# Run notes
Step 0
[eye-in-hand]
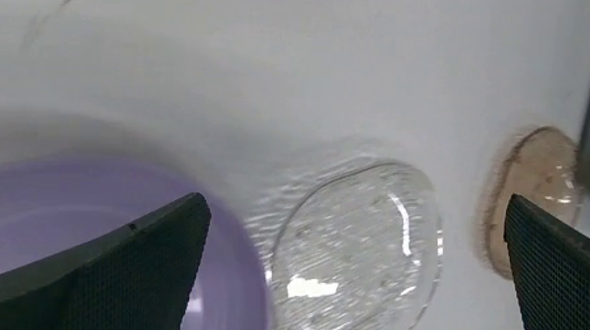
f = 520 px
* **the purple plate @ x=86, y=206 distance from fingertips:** 0.151 m
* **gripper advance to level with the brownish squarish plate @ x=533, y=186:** 0.191 m
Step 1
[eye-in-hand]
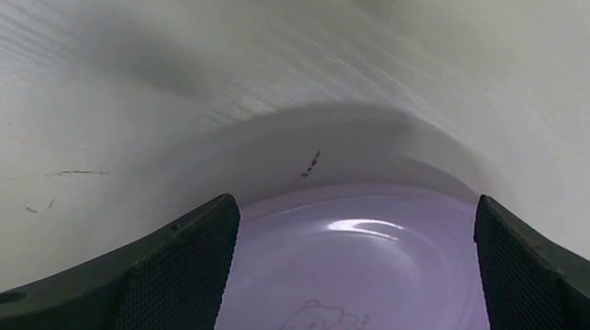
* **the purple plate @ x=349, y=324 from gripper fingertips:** 0.114 m
